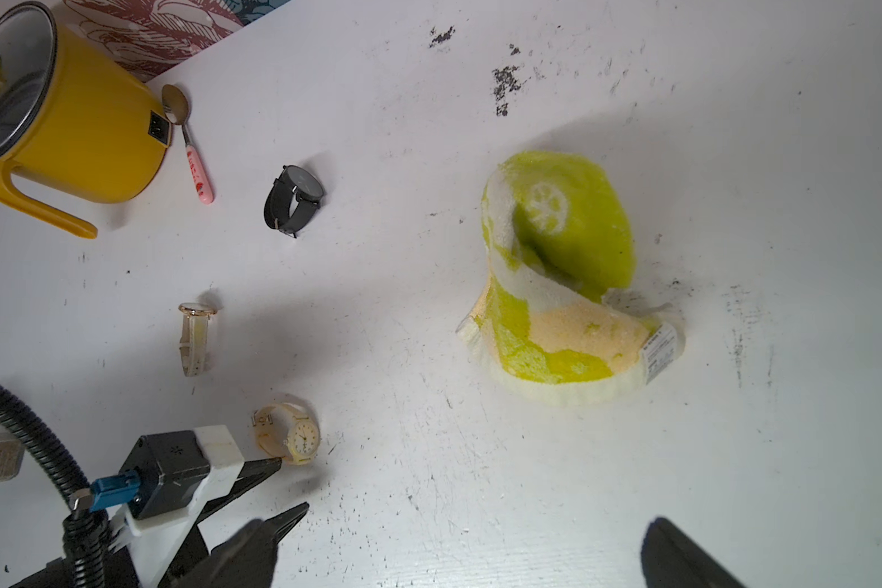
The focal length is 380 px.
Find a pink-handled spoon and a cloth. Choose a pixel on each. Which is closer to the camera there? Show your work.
Pink-handled spoon: at (176, 106), depth: about 47.6 cm
Cloth: at (571, 352), depth: about 21.6 cm
Comparison: 21.6 < 47.6
Closer: cloth
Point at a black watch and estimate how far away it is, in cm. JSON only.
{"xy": [299, 187], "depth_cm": 36.3}
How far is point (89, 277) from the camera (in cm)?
50.0
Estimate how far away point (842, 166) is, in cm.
25.9
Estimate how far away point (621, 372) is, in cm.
22.8
